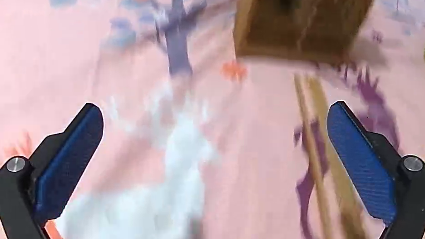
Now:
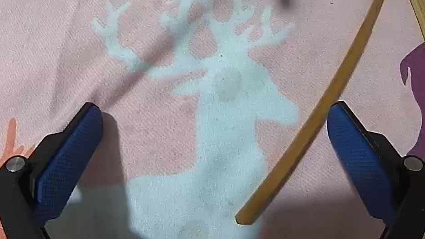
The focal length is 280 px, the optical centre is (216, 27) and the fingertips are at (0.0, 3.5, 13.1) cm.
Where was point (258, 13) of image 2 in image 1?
[200, 105]
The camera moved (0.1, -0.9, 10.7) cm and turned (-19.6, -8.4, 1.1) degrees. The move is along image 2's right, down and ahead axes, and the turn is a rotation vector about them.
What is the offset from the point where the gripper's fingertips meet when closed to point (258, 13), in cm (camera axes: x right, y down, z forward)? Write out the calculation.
In image 1: (200, 105)
Lens distortion: small
Corrected for the turn = (200, 105) rotated by (19.6, 8.4, -1.1) degrees = (242, 7)
Shift in x = 242 - 258 = -16 px
Pixels from centre = 242 - 216 = 26 px
Depth = (focal length × move right - pixels from centre × move ahead) / shift = (280 × 0.1 - 26 × 10.7) / (-16) = (28 - 278.2) / (-16) = -250.2 / (-16) = 15.6 cm
Right of the camera = (x - centre x) × depth / focal length = (258 - 216) × 15.6 / 280 = 2.3 cm
Down from the camera = (y - centre y) × depth / focal length = (13 - 27) × 15.6 / 280 = -0.8 cm
Offset = (right, down, depth) - fingertips = (2.3, -0.8, 15.6) - (0.0, 3.5, 13.1) = (2.3, -4.3, 2.5) cm
Between the fingers? no
